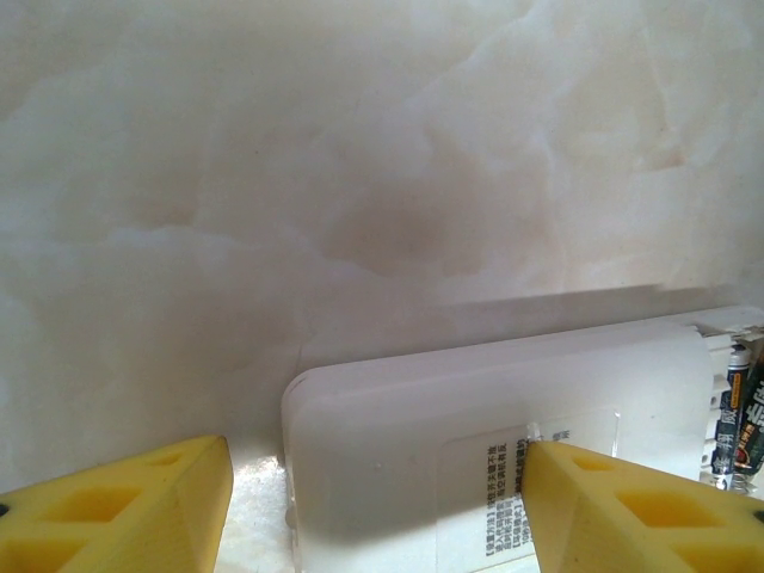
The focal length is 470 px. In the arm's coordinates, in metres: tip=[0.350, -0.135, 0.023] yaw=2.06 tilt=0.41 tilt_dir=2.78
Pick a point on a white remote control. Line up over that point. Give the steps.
White remote control: at (478, 418)
Going straight down, the gripper lands at: (378, 461)
Offset right in the picture ≈ 0.017 m
Offset up in the picture ≈ 0.011 m
Picture right, in the arm's axes = (cos(yaw), sin(yaw)) = (cos(2.06), sin(2.06)) = (-0.470, 0.883)
Picture up, in the arm's axes = (-sin(yaw), cos(yaw)) = (-0.883, -0.470)
Move = offset right · picture right + offset up · picture up = 0.017 · (-0.470, 0.883) + 0.011 · (-0.883, -0.470) = (-0.018, 0.010) m
Target = tip + move = (0.350, -0.135) + (-0.018, 0.010) = (0.332, -0.125) m
Distance to move = √((-0.018)² + 0.010²) = 0.021 m
Lined up already (within 0.02 m)? 0.021 ≥ 0.02, so no
